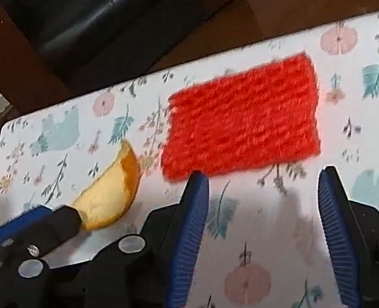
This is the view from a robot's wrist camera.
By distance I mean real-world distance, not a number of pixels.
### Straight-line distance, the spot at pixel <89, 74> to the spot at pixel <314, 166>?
1.056 meters

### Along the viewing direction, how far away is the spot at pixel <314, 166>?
0.171 meters

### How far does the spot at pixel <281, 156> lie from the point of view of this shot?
0.174 meters

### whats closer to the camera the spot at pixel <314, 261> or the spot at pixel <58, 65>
the spot at pixel <314, 261>

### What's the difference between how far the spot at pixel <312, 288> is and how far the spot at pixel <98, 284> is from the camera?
0.067 meters

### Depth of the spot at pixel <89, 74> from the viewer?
1.114 meters

